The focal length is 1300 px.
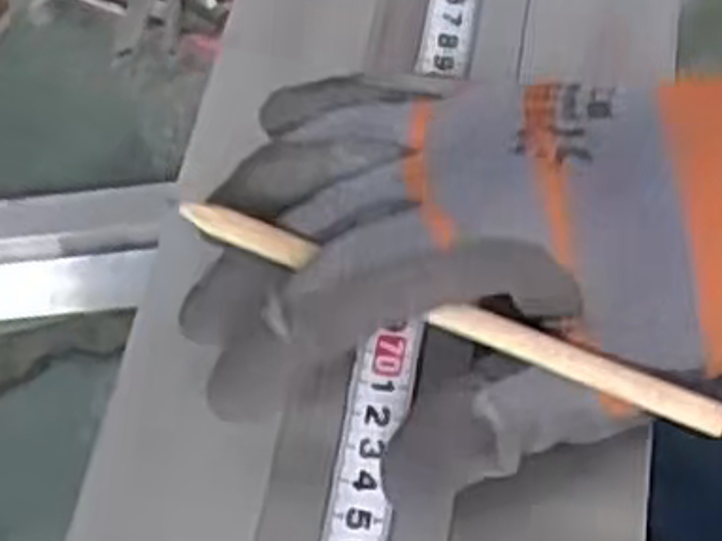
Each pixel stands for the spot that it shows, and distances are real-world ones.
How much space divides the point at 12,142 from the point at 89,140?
71 mm

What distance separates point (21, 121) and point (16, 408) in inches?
11.16

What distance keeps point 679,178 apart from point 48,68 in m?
1.07

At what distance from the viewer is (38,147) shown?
1.27 meters

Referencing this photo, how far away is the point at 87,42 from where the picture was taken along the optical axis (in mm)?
1328

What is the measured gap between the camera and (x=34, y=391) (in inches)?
44.80

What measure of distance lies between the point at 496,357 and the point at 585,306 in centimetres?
2.6

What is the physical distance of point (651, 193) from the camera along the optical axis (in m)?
0.30

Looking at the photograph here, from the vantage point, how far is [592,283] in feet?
1.02

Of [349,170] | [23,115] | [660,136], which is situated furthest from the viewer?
[23,115]

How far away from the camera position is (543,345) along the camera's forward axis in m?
0.31

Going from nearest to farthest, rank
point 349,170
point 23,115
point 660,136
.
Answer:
point 660,136, point 349,170, point 23,115

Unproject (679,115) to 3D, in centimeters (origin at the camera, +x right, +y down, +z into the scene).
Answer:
(8.0, -3.9, 32.1)

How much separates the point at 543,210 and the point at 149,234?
897mm

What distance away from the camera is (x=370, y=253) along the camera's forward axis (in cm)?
31.0

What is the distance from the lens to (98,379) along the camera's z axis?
1137 millimetres

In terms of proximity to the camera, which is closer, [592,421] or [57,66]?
[592,421]

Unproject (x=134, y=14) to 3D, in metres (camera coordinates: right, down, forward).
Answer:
(-0.223, -0.254, 1.330)

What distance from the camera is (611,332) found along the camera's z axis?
0.32 metres

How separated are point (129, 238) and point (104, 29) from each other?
266 mm

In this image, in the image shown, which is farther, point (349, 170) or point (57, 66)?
point (57, 66)

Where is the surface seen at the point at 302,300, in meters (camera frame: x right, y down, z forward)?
(-0.014, 0.007, 0.311)

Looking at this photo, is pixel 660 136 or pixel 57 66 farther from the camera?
pixel 57 66
